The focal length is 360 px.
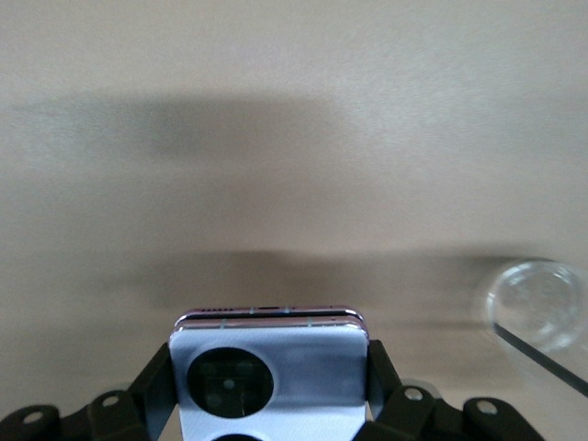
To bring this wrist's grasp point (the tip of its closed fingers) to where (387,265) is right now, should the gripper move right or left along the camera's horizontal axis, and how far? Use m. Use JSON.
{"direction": "right", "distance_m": 0.065}

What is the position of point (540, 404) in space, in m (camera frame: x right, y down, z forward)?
(0.165, 0.123, 0.237)

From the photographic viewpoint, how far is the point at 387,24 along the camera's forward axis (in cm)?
17.9

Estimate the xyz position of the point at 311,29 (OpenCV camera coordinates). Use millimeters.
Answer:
(8, -98, 180)

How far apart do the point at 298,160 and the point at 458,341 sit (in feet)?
0.505

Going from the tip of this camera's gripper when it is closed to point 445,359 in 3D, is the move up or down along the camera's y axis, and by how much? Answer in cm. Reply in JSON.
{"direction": "down", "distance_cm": 3.0}

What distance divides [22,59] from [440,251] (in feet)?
0.830

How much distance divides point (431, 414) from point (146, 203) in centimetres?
17.6

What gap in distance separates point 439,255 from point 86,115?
0.707 feet

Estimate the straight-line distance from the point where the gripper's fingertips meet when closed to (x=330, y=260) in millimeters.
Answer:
69

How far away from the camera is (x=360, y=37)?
7.12 inches

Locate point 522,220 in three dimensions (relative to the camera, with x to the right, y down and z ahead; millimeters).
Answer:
(131, -1, 205)

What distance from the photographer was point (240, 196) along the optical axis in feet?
0.667

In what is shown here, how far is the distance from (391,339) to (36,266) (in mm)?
226

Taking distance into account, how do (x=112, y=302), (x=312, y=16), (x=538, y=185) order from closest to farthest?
1. (x=312, y=16)
2. (x=538, y=185)
3. (x=112, y=302)

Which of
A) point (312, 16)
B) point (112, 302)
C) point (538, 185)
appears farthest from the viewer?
point (112, 302)

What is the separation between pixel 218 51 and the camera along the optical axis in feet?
0.603

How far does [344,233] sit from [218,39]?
125 millimetres

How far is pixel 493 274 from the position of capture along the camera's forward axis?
0.214 meters

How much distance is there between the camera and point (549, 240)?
0.207 meters

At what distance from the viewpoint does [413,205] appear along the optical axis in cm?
20.3

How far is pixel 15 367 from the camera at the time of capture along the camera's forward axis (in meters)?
0.237

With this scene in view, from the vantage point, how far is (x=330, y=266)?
0.214 m

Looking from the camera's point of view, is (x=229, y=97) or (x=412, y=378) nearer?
(x=229, y=97)

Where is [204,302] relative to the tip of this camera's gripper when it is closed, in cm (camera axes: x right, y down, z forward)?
(-4.6, -0.9, 5.8)

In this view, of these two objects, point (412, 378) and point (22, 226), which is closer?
point (22, 226)

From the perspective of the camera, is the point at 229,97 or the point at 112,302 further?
the point at 112,302
